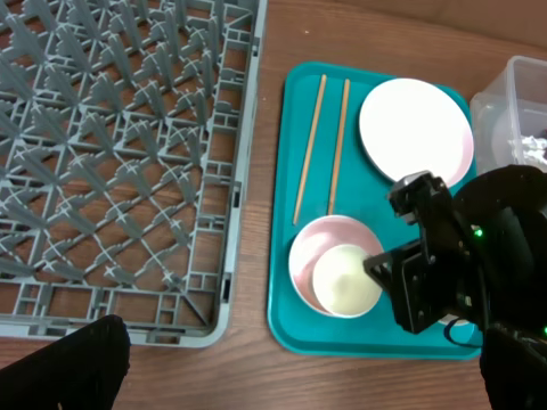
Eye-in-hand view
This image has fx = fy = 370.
Question: Would a 5 in advance of the TCP along its approach vector fall short of the teal tray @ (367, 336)? True or false?
Answer: True.

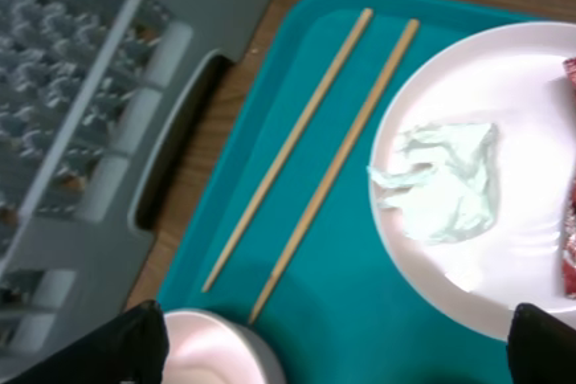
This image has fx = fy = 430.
Question: Would a 2 in advance of the TCP along its approach vector fall short of the teal tray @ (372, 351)? True or false?
Answer: True.

